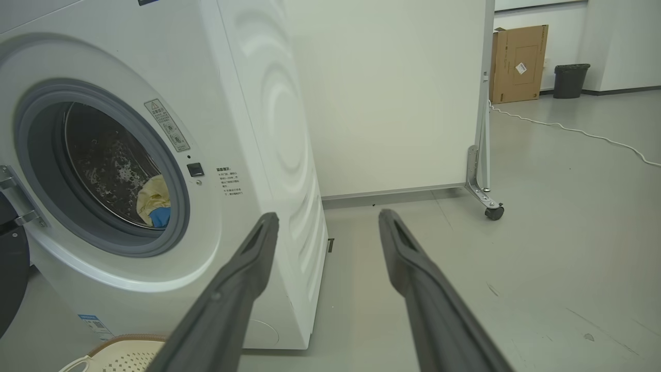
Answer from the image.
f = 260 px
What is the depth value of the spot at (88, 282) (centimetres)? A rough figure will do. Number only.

53

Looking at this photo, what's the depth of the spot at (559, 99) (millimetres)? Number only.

2398

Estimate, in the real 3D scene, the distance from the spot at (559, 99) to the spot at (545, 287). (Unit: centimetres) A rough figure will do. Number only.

269

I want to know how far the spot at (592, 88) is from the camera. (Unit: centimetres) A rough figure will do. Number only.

258

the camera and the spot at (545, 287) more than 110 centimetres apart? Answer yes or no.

no

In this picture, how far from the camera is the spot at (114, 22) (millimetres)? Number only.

294

